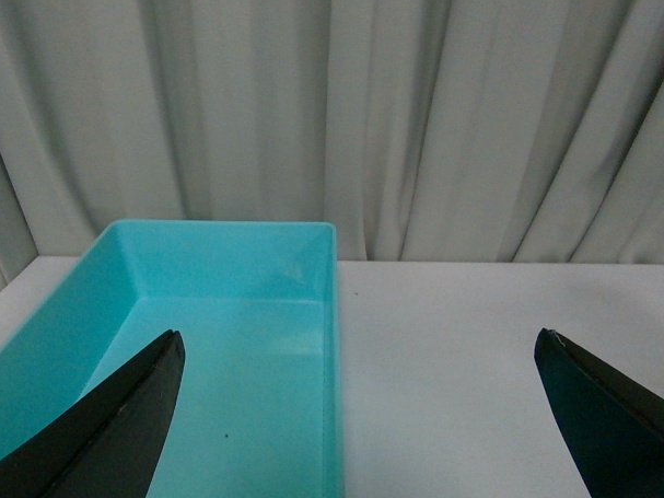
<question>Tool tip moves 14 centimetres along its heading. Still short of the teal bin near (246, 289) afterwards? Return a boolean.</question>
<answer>true</answer>
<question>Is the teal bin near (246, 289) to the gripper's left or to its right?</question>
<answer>left</answer>
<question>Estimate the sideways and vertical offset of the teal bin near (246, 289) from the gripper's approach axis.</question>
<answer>left 8.4 centimetres, then down 22.6 centimetres</answer>
